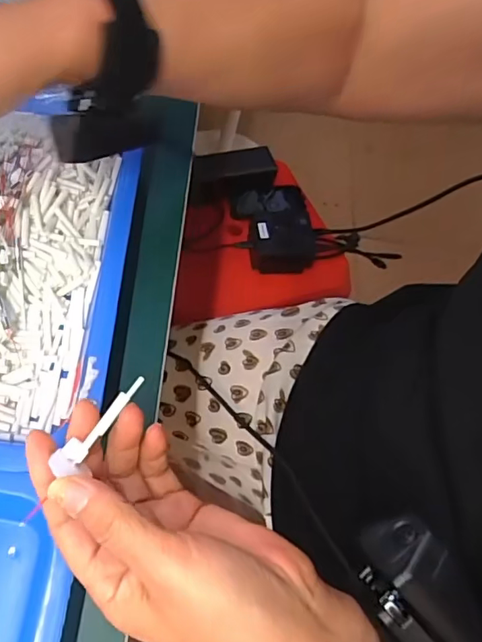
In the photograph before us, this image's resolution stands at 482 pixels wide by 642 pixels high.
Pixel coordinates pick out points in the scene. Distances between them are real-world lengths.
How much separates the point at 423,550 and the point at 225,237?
0.547 metres

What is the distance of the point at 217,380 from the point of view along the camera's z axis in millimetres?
520

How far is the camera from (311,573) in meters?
0.239

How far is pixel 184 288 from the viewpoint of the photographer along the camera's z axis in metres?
0.694

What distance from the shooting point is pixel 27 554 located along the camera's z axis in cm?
27.1

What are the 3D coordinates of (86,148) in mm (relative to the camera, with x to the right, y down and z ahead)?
(-99, -109, 291)

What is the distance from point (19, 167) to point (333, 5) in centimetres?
23.3

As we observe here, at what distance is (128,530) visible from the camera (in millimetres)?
203

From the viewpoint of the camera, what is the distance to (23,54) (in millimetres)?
228

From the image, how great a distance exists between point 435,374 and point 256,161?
0.474m

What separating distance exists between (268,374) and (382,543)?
0.261m

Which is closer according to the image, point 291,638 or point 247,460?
point 291,638

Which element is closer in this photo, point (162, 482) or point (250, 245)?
point (162, 482)

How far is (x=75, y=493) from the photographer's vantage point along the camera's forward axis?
0.206 meters

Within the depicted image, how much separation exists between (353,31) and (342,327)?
27.8 centimetres

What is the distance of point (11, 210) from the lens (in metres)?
0.324

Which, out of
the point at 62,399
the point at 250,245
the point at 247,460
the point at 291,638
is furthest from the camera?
the point at 250,245

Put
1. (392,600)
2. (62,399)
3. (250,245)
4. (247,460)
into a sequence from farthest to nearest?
(250,245) > (247,460) > (62,399) > (392,600)

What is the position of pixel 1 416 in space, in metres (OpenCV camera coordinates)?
(-0.149, 0.058, 0.283)

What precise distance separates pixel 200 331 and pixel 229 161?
11.64 inches

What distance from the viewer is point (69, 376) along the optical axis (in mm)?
313

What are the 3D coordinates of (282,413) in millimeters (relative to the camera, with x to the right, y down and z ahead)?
(30, 84, 490)

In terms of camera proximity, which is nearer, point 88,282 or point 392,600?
point 392,600
